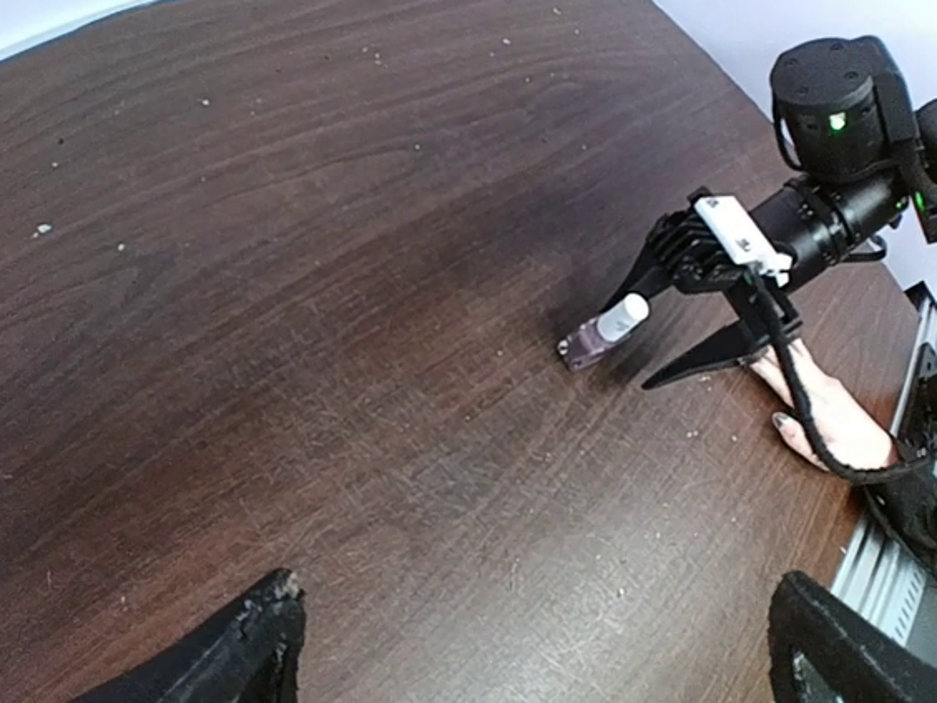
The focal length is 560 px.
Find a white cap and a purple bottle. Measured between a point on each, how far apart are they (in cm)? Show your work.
White cap: at (630, 311), depth ≈ 31.0 cm
Purple bottle: at (602, 333), depth ≈ 32.6 cm
Offset across the image ≈ 1.9 cm
Depth offset = 32.6 - 31.0 = 1.6 cm
Straight-line distance = √(offset across the image² + depth offset²) = √(1.9² + 1.6²) = 2.5 cm
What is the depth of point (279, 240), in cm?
30.2
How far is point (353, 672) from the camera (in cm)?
22.2
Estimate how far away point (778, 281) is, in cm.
29.1
